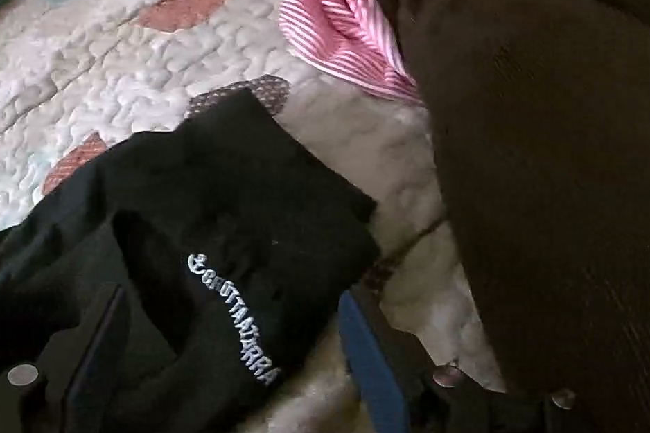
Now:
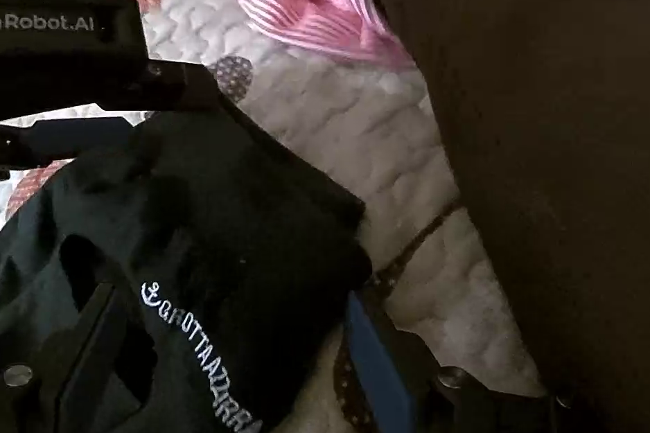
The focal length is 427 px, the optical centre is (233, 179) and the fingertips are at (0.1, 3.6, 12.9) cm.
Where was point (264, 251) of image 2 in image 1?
[293, 238]
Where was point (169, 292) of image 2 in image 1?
[213, 263]
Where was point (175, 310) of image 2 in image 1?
[216, 278]
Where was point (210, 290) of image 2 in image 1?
[246, 264]
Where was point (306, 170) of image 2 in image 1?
[330, 177]
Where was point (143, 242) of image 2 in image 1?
[191, 221]
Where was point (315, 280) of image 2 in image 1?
[332, 264]
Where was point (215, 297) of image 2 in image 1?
[250, 270]
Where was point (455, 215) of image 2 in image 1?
[444, 225]
